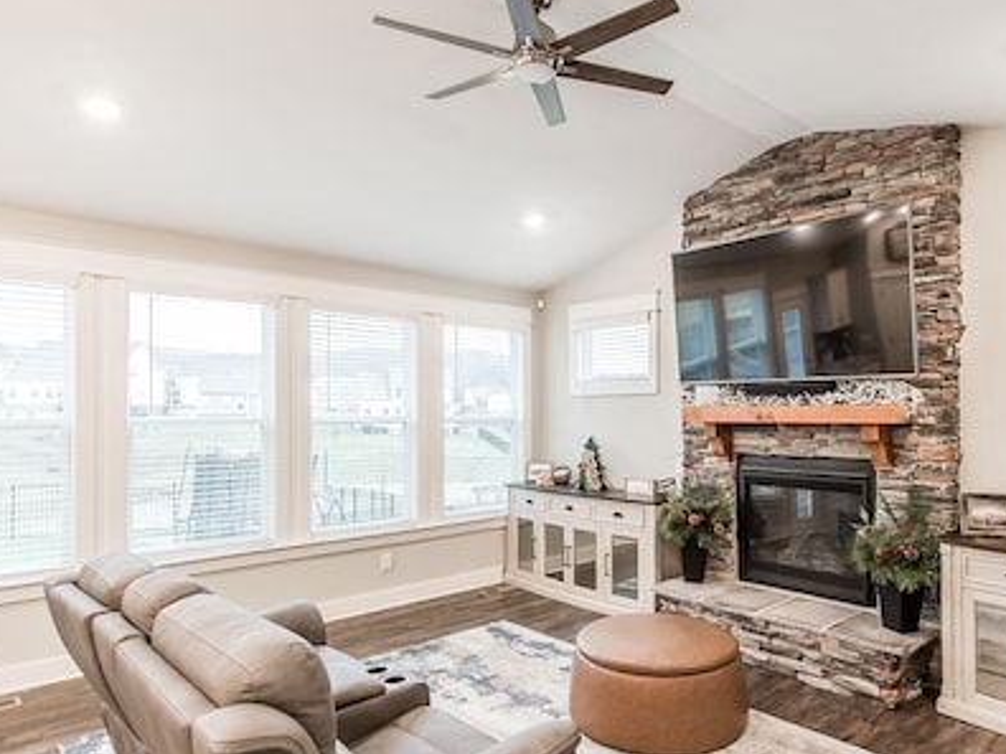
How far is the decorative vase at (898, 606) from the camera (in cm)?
367.2
